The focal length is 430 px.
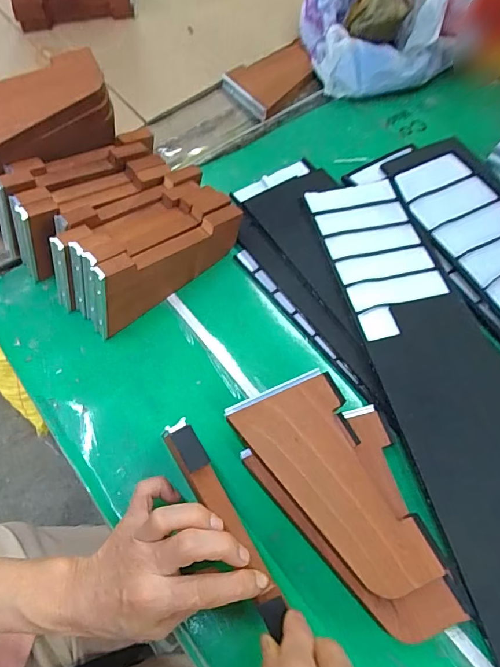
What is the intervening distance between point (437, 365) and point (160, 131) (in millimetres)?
391

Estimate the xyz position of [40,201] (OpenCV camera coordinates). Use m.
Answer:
(-0.184, -0.113, 0.359)

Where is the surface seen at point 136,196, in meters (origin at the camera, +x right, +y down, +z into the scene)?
(-0.108, -0.125, 0.397)

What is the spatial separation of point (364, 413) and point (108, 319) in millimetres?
225

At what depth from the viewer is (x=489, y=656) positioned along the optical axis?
29.8 centimetres

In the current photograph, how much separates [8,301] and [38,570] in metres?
0.246

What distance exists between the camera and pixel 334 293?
0.406 metres

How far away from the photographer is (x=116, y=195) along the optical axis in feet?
1.304

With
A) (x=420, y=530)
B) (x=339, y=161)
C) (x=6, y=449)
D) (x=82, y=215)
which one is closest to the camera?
(x=420, y=530)

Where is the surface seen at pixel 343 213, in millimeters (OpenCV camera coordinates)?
(85, -114, 451)

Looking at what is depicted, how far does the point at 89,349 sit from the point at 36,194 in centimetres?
14.2

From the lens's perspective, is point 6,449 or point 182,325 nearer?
point 182,325

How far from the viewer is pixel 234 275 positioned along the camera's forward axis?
1.414ft

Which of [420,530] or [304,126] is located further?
[304,126]

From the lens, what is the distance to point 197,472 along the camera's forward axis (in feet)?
0.894

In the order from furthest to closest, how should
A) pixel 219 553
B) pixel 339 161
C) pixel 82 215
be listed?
pixel 339 161 > pixel 82 215 > pixel 219 553

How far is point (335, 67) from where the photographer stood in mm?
548

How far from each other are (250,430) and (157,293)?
15.6 centimetres

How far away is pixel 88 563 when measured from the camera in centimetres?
27.5

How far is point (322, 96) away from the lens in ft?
1.864

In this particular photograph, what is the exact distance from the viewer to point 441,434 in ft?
1.157

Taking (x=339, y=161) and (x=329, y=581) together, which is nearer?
(x=329, y=581)
